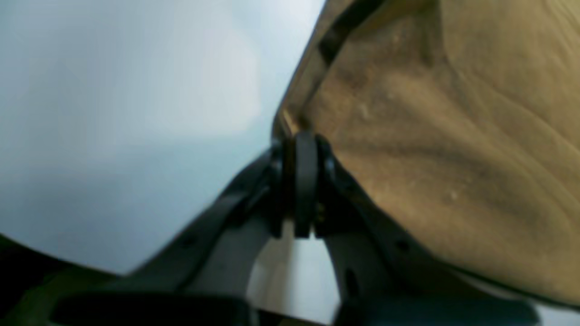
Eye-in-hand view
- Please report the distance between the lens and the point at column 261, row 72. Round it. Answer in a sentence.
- Its depth is about 11cm.
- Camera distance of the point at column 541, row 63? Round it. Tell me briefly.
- Looks like 15cm.
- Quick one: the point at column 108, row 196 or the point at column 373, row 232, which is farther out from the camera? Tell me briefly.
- The point at column 108, row 196.
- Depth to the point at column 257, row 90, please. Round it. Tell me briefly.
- Roughly 11cm from the viewpoint.
